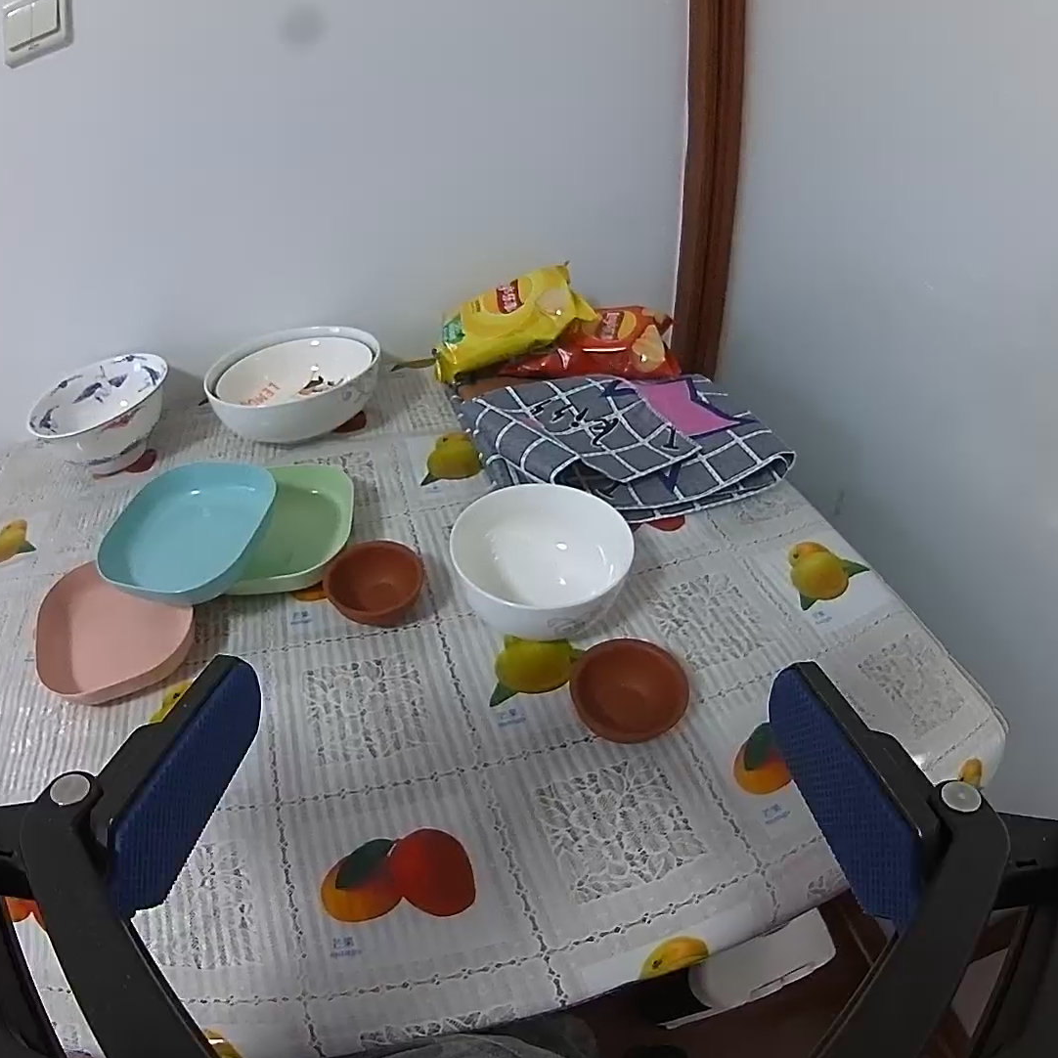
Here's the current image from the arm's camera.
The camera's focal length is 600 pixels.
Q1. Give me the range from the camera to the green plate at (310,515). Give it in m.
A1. 0.497

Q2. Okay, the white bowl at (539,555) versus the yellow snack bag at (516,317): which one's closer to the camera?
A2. white bowl

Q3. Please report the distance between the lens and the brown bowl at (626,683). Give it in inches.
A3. 13.9

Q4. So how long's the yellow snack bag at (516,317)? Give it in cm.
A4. 16.2

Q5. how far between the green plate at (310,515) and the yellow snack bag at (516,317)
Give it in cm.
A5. 30.2

